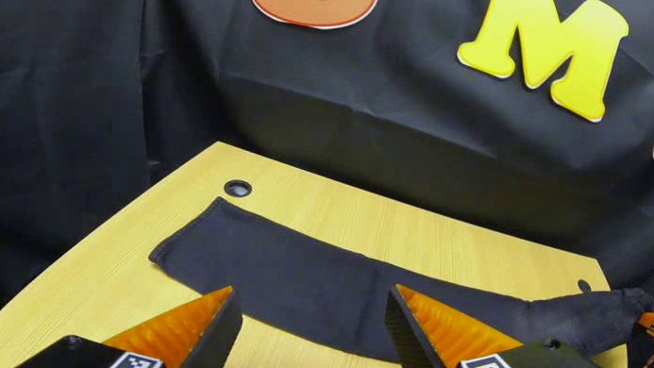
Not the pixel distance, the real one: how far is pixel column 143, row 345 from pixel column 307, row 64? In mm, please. My estimate is 568 millimeters.
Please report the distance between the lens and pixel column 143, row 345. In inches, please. It's 3 inches away.
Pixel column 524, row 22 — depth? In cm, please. The camera is 39 centimeters from pixel column 524, row 22.
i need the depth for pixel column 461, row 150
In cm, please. The camera is 55 centimeters from pixel column 461, row 150.
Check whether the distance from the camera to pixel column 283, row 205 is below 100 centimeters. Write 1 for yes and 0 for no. 1
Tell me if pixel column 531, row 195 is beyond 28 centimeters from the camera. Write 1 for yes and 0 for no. 1
